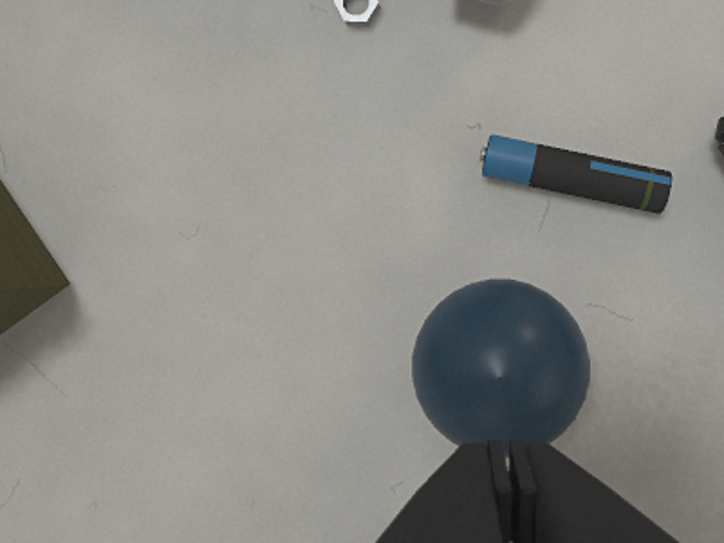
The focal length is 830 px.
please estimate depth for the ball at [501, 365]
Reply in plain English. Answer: About 16.6 cm.
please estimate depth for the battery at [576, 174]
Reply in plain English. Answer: About 19.1 cm.
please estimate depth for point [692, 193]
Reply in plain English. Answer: About 19.7 cm.
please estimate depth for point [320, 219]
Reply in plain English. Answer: About 21.2 cm.
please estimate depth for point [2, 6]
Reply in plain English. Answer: About 22.3 cm.
